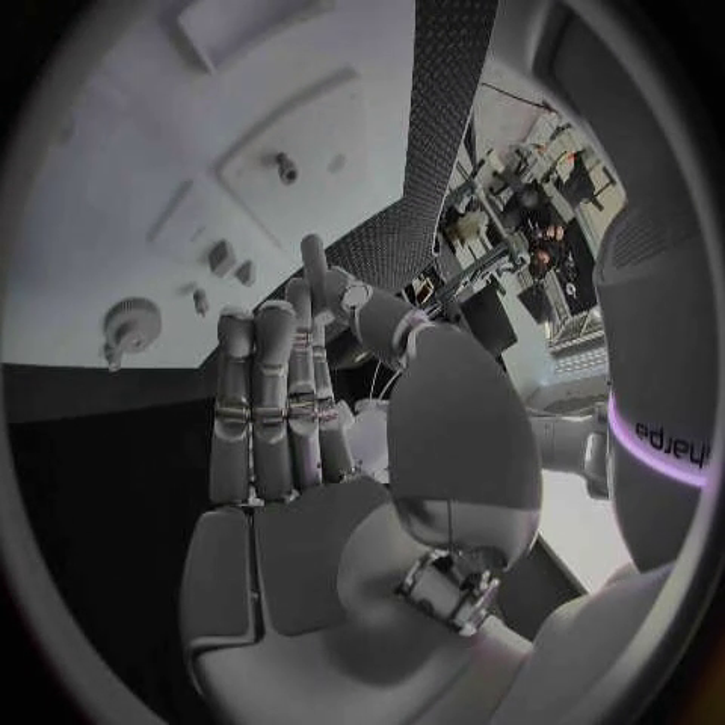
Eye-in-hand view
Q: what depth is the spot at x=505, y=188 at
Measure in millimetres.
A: 1745 millimetres.
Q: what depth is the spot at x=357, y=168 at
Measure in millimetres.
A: 162 millimetres.
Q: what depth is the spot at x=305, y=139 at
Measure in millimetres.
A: 113 millimetres.
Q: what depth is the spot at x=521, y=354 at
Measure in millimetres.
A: 2415 millimetres.
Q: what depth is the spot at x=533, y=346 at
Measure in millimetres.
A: 2346 millimetres.
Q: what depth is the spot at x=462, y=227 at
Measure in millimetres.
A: 1004 millimetres.
